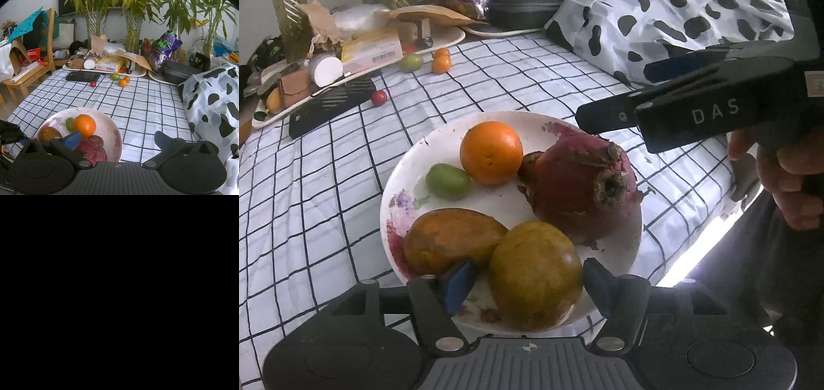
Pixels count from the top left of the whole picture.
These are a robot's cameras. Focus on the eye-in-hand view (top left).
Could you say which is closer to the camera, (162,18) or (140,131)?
(140,131)

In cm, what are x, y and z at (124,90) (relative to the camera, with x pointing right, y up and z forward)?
(2.2, 4.8, 39.5)

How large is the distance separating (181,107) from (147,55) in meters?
0.305

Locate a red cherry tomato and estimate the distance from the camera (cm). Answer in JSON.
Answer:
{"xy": [92, 83], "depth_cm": 39.9}

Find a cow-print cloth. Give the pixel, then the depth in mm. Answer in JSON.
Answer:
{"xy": [212, 99], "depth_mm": 267}

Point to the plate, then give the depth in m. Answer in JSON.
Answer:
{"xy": [110, 127], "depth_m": 0.249}

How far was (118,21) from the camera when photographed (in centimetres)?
87.2

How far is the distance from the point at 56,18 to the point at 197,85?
1.125 metres

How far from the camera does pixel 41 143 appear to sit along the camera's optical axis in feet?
0.248

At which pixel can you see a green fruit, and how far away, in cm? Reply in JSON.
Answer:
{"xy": [115, 76], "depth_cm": 43.5}

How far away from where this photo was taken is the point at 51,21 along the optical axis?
0.600 m

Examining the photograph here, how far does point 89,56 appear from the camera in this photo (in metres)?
0.490

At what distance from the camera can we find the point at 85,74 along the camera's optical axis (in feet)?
1.494

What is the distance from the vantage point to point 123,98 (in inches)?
14.20

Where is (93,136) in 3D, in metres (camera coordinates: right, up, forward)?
(-0.052, -0.068, 0.223)

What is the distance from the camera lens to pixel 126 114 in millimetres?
310

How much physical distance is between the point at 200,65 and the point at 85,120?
0.598m

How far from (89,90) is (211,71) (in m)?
0.465

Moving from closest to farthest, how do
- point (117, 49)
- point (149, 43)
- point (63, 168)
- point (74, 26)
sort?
point (63, 168)
point (117, 49)
point (149, 43)
point (74, 26)

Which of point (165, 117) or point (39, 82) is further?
point (39, 82)

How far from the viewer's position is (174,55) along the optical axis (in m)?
0.499

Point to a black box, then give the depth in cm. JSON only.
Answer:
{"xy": [82, 76], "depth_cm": 44.4}
